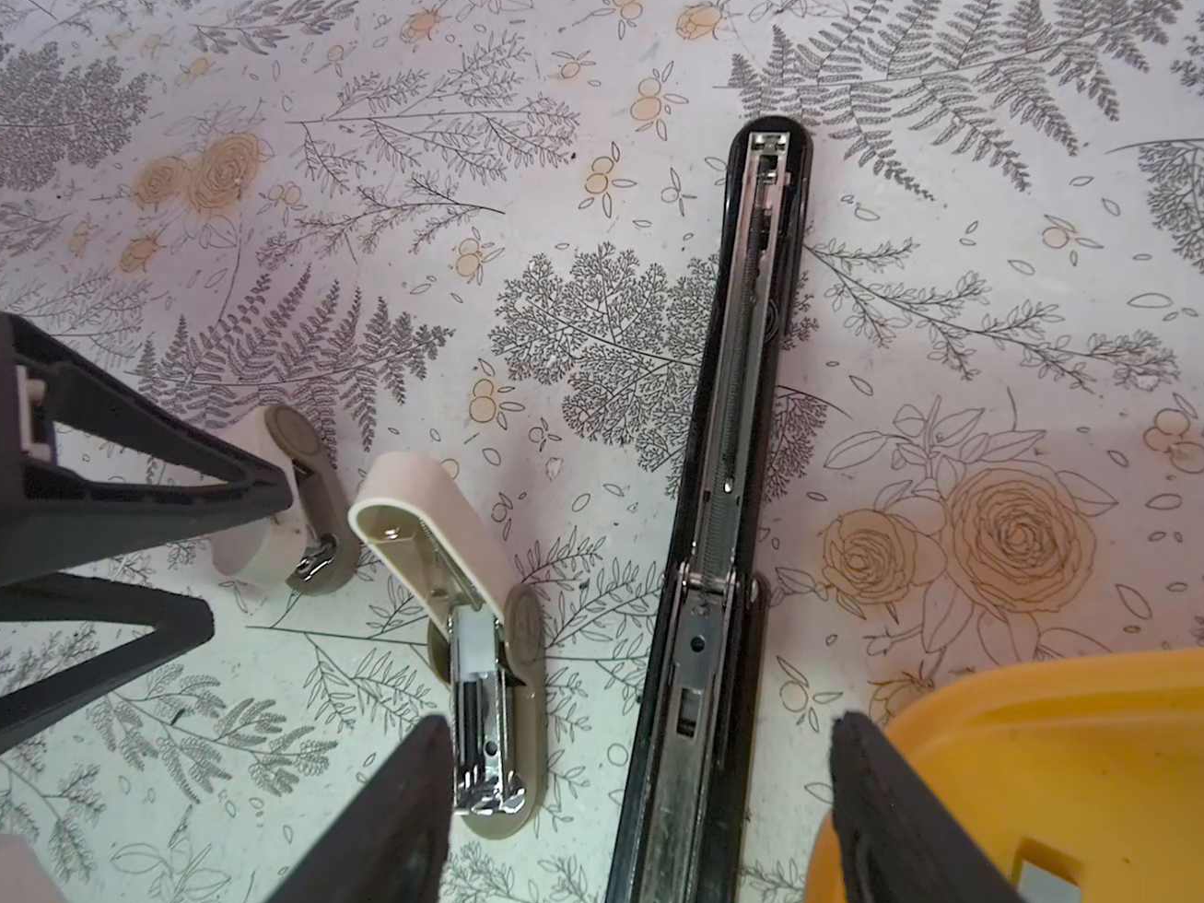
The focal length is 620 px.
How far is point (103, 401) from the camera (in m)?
0.166
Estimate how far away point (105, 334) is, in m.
0.292
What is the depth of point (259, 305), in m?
0.274
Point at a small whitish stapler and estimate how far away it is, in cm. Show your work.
Position in the image: (416, 519)
Opposite edges: (403, 452), (535, 808)
Span in pixels = √((535 − 403)² + (808 − 452)²) = 380 px
Physical span ≈ 10.6 cm
Depth = focal length × physical span ÷ span in pixels = 620 × 10.6 ÷ 380 = 17.3 cm
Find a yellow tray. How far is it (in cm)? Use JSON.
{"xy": [1178, 768], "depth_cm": 15.1}
